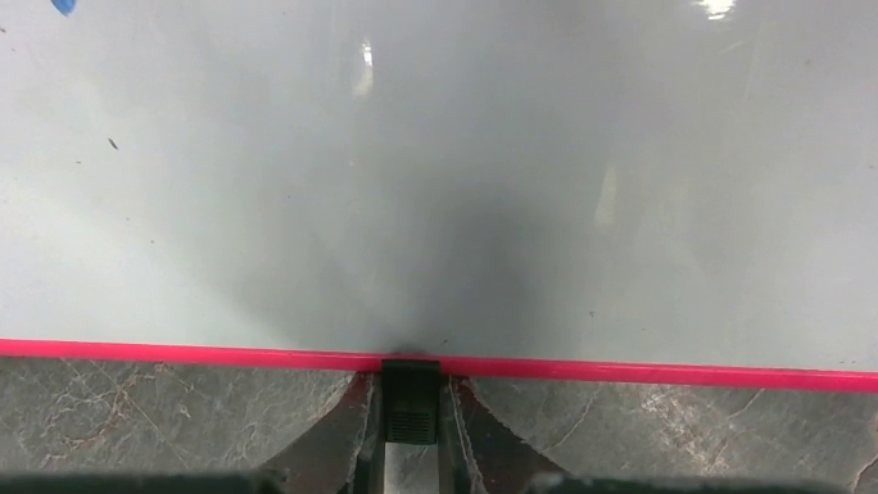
Compared with the jaws, the glossy whiteboard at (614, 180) is off to the right.
